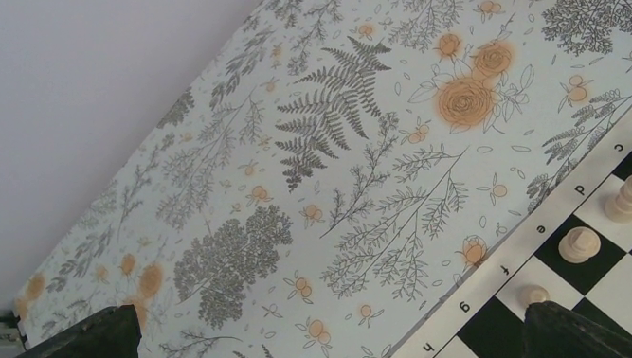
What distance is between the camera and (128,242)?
430 millimetres

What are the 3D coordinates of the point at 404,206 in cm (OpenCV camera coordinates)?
(6.8, 2.2, 31.8)

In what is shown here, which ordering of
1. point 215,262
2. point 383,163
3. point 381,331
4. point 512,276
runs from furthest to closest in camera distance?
point 215,262
point 383,163
point 381,331
point 512,276

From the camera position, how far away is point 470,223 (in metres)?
0.294

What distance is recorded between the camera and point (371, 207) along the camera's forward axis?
0.329 meters

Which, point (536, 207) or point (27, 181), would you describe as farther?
point (27, 181)

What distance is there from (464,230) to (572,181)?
7.8cm

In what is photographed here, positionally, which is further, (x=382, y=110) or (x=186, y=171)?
(x=186, y=171)

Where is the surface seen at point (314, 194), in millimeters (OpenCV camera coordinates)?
(-2, 13, 355)

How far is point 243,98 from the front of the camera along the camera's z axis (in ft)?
1.387

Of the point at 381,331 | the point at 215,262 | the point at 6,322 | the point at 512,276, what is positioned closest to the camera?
the point at 512,276

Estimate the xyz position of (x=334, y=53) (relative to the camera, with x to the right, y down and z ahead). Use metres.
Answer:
(0.017, -0.120, 0.393)

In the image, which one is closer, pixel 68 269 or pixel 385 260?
pixel 385 260

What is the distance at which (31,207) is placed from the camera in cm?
44.0

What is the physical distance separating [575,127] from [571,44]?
0.068m

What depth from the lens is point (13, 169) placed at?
1.318 ft

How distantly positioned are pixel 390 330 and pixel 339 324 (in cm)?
4.0

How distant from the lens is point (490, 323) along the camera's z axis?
0.880 ft

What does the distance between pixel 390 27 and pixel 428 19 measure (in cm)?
3.4

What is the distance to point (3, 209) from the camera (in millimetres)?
420

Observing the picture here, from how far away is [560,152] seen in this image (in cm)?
28.3

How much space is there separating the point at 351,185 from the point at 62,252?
13.89 inches

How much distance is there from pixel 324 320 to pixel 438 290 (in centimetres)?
9.0
